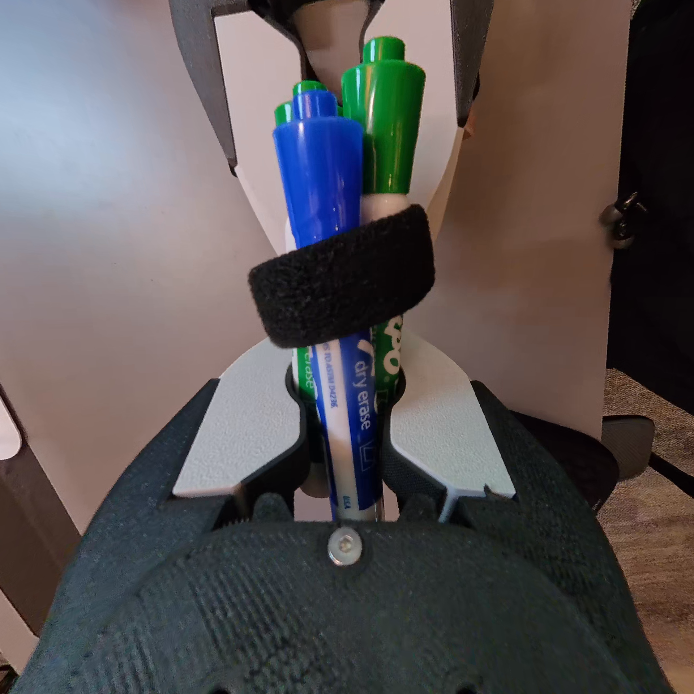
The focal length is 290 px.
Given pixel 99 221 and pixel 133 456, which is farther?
pixel 133 456

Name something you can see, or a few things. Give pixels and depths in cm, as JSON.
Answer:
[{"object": "black strap", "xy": [341, 285], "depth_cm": 6.1}]

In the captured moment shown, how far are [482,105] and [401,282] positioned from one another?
0.226 metres

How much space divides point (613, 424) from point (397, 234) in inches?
18.08

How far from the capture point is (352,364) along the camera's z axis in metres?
0.073

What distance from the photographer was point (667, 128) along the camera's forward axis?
18.6 centimetres

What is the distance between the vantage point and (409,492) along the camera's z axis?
0.072 metres

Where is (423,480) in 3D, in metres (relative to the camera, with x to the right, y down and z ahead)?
(0.017, 0.031, 0.067)

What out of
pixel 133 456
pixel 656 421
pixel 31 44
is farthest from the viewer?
pixel 656 421

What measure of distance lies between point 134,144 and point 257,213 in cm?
19.0

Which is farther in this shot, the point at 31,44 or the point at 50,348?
the point at 50,348

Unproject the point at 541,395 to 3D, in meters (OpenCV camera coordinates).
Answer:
(0.178, 0.044, 0.267)

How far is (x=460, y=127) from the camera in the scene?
0.097 metres

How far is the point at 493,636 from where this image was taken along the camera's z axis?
4.1 centimetres

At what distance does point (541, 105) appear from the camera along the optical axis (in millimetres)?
204

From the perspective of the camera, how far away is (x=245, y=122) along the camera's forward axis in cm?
10.0

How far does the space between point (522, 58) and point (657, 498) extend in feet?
5.740

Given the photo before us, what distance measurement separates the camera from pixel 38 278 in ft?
0.806
